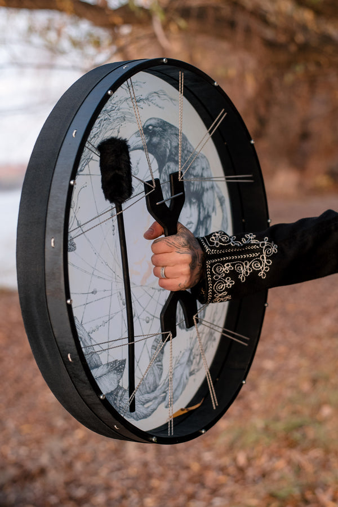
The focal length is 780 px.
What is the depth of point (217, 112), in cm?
127.4
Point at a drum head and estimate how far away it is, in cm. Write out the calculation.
Position in the image: (96, 264)
Edge pixels: (132, 439), (141, 61)
Size in pixels = √((141 − 132)² + (439 − 61)²) = 378 px
Actual size ≈ 54.0 cm
Distance = focal length × actual size ÷ size in pixels = 780 × 54.0 ÷ 378 = 111.4 cm
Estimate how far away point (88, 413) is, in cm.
101.6
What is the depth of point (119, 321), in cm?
109.3
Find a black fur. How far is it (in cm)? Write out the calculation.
Position in the image: (115, 170)
Edge pixels: (112, 137), (118, 203)
Size in pixels = √((118 − 112)² + (203 − 137)²) = 66 px
Actual size ≈ 9.1 cm
Distance = focal length × actual size ÷ size in pixels = 780 × 9.1 ÷ 66 = 107.5 cm
